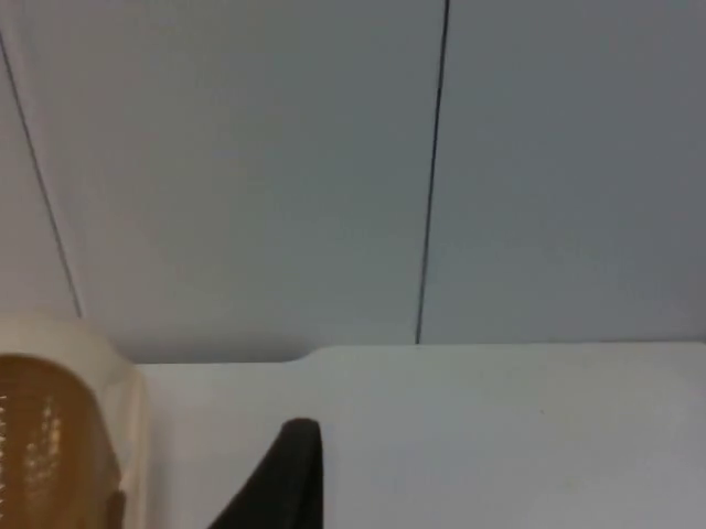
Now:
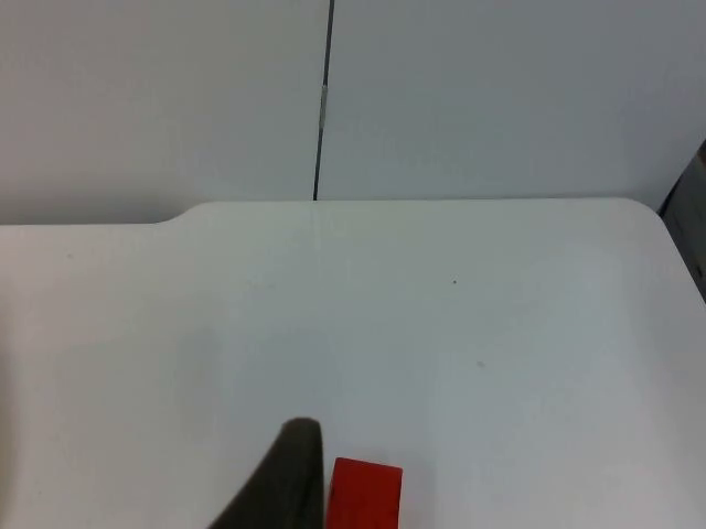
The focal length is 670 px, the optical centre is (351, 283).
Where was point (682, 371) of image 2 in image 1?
out of view
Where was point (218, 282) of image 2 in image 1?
[335, 408]
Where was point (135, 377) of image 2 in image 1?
hidden
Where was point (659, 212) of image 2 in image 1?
out of view
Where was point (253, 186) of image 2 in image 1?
[364, 331]
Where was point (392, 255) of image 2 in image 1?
[485, 388]
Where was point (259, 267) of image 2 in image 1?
[369, 397]
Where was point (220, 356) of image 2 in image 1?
[335, 469]
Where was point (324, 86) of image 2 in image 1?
[423, 247]
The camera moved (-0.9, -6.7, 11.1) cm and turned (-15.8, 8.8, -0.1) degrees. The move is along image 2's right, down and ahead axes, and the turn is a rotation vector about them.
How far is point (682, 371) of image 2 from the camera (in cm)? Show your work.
Same point in image 1: out of view, so can't triangulate
Estimated depth ≈ 61.4 cm
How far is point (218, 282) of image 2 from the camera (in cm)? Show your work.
Same point in image 1: (335, 408)
Lens distortion: small
With the camera's turn undone = (335, 408) rotated by (15.8, -8.8, 0.1) degrees = (231, 222)
Parallax in y = 222 − 282 = -60 px
Pixels from centre = 222 − 283 = -61 px
Depth = (focal length × move down − pixels from centre × move ahead) / parallax = (670 × (-6.7) − (-61) × 11.1) / (-60) = (-4489 − (-677.1)) / (-60) = -3811.9 / (-60) = 63.5 cm
